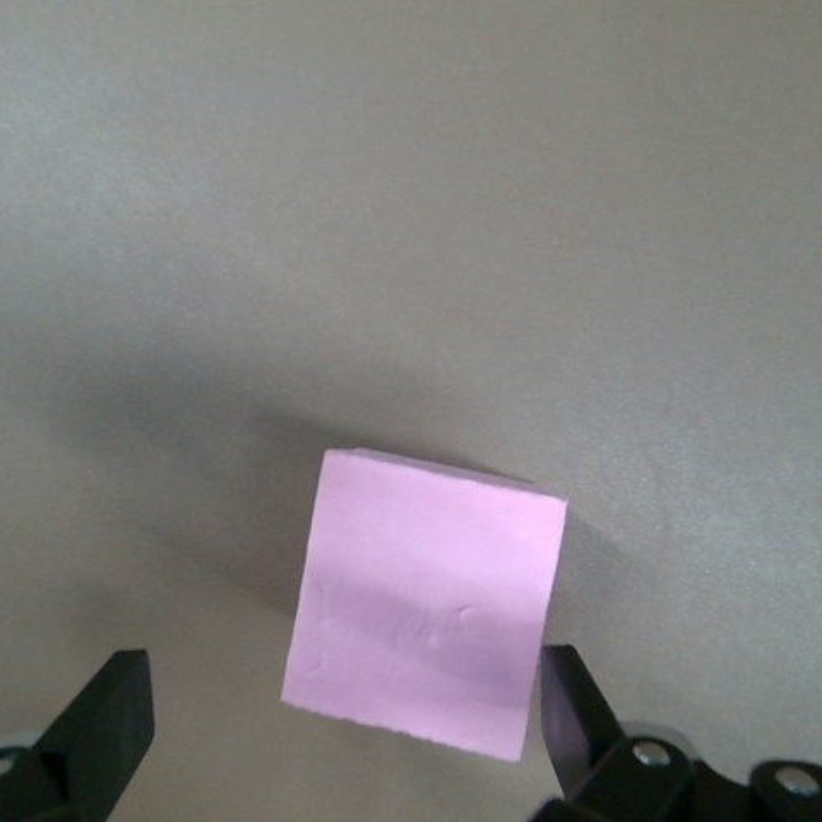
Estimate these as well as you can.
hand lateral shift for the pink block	2.0 cm right
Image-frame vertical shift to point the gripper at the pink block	Up
